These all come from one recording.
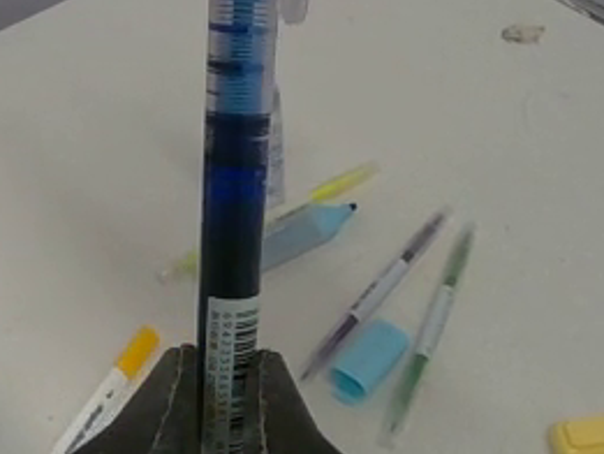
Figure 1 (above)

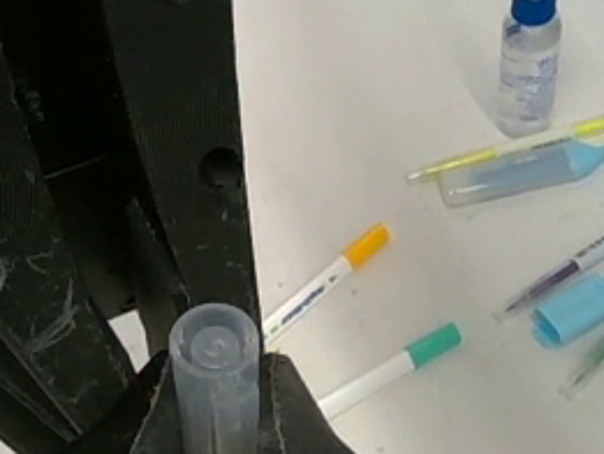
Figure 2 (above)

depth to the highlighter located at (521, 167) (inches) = 21.1
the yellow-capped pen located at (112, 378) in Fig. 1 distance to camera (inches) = 18.3
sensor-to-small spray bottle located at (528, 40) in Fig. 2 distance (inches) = 19.5
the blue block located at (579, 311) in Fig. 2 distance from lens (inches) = 18.8
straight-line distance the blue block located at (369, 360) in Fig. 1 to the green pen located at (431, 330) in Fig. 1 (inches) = 1.8
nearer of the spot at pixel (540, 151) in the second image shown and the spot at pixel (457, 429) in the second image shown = spot at pixel (457, 429) in the second image shown
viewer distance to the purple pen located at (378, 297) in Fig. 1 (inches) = 19.5
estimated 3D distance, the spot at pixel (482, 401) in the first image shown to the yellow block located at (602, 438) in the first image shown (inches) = 2.4
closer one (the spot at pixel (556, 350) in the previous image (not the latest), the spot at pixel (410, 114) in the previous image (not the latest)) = spot at pixel (556, 350) in the previous image (not the latest)
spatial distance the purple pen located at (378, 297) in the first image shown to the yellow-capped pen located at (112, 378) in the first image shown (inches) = 5.9
